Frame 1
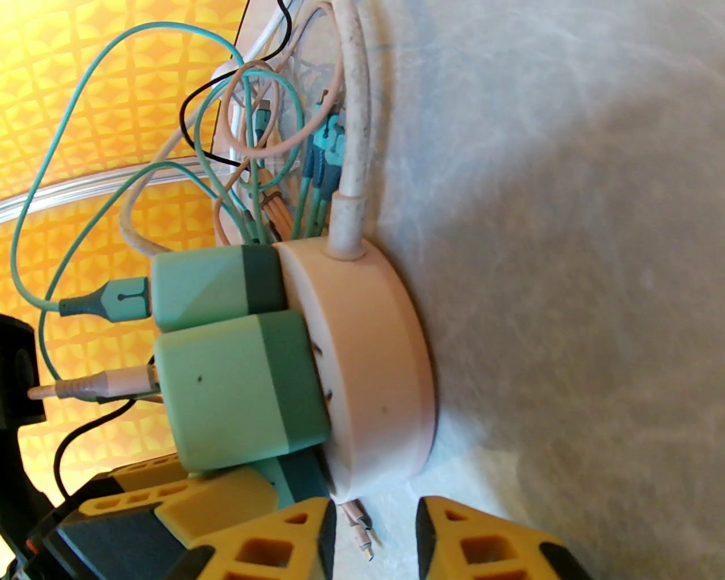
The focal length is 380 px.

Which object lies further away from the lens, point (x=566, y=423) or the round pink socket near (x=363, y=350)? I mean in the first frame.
the round pink socket near (x=363, y=350)

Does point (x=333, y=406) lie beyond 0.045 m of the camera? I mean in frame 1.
yep

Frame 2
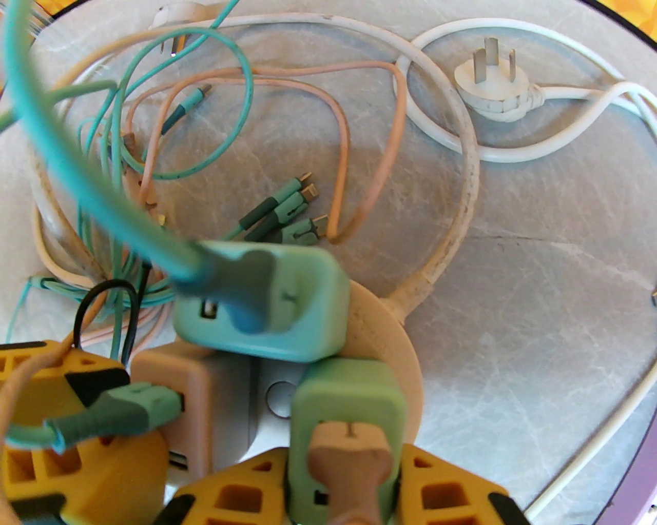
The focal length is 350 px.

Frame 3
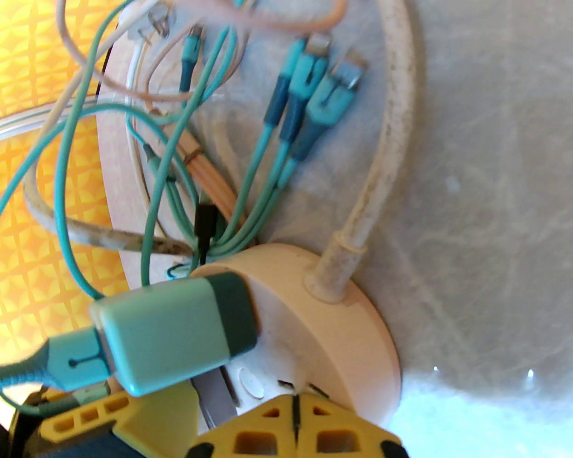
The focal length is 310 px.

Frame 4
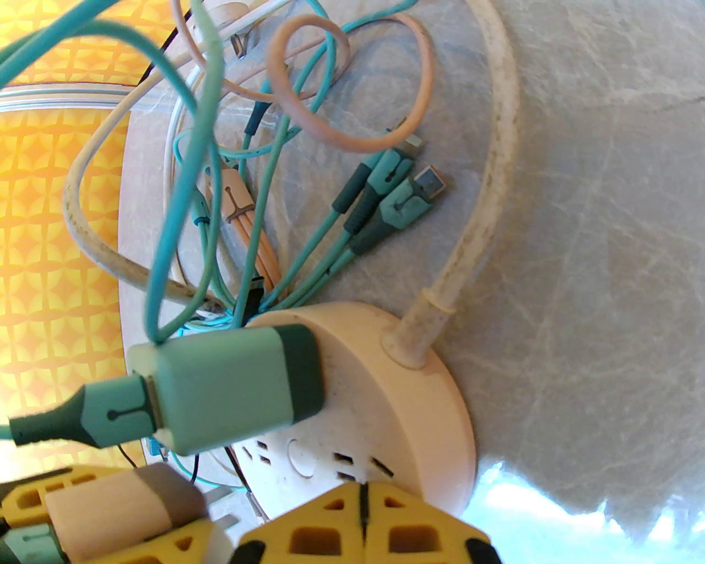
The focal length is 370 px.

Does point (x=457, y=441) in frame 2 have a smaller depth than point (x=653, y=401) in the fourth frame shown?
nope

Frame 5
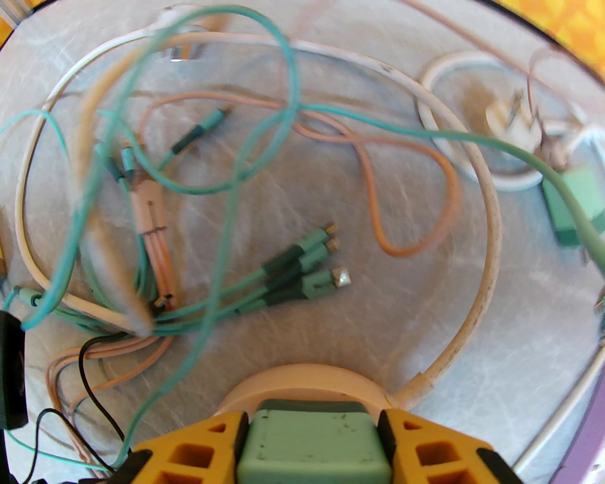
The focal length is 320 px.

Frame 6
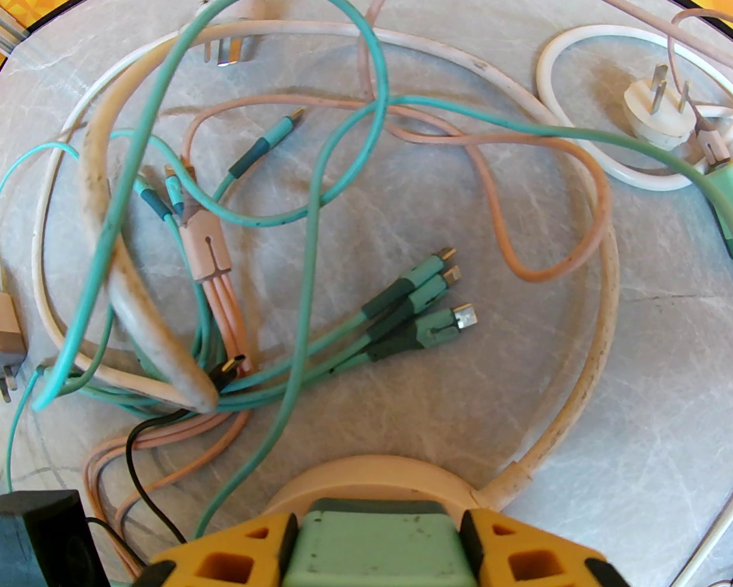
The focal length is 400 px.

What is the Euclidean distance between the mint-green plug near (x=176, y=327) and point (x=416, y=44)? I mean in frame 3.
0.098 m

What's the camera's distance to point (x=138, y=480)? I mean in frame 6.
0.135 m

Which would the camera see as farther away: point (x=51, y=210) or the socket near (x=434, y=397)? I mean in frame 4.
point (x=51, y=210)

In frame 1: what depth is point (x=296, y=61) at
0.165 m

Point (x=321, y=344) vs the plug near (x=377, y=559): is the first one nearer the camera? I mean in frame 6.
nope

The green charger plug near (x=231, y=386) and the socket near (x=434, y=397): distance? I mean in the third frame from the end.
0.052 m

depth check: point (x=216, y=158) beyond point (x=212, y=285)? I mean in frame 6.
yep

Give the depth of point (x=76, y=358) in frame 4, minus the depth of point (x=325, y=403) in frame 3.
0.377 m

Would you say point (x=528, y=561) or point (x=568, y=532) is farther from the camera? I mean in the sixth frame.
point (x=568, y=532)

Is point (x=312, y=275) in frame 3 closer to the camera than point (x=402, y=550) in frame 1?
yep

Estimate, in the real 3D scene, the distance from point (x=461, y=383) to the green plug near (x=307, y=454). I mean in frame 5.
0.115 m

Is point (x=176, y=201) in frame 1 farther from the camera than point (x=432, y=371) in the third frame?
yep

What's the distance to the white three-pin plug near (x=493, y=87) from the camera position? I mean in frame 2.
0.117 m

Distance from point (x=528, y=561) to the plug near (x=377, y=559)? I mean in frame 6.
0.032 m

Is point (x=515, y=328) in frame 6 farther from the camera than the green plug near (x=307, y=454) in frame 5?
yep

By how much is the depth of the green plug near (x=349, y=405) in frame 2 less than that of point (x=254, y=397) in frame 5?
0.039 m

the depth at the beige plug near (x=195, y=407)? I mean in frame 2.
0.076 m

